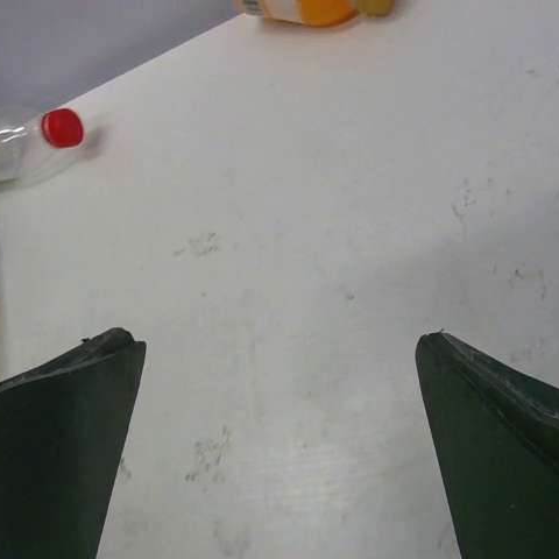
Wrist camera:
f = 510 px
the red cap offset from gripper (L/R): left by 7.2 in
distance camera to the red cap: 16.3 in
